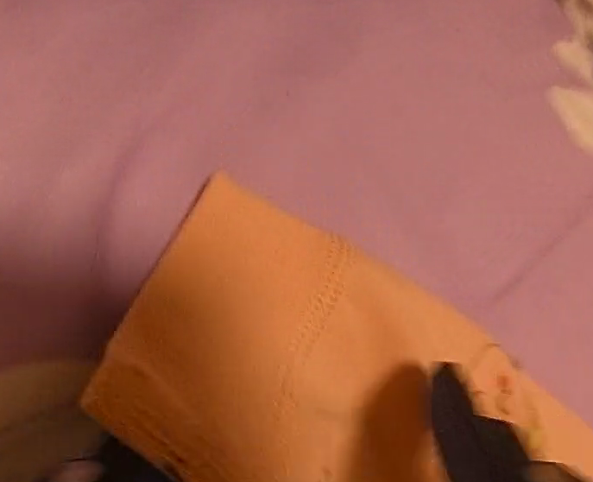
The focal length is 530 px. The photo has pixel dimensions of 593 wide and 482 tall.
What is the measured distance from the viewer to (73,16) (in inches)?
5.35

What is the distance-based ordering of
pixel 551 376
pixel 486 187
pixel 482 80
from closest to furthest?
1. pixel 551 376
2. pixel 486 187
3. pixel 482 80

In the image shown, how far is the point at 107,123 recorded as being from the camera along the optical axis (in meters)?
0.127

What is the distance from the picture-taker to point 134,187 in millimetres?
123

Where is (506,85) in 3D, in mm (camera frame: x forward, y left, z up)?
(242, -103, 77)

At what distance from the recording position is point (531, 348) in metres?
0.169

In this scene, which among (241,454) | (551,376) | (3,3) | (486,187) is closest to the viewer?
(241,454)

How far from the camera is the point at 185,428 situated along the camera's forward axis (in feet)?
0.324

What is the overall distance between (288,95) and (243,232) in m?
0.058

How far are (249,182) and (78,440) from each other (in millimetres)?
78

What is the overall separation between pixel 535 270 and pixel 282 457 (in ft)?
0.427

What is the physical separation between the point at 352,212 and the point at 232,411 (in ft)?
0.237

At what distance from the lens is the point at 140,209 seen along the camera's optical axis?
0.122m

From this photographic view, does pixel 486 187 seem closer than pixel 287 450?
No

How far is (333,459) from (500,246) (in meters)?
0.110

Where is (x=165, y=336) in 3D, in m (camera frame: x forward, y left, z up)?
(0.107, 0.027, -0.020)

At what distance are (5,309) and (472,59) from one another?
224mm

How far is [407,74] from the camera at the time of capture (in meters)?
0.202

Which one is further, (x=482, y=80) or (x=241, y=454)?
(x=482, y=80)

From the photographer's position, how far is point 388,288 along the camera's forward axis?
132 millimetres

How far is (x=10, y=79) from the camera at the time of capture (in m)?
0.118

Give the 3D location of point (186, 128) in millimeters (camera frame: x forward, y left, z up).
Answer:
(139, 29, 30)

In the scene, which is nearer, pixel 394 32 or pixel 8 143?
pixel 8 143
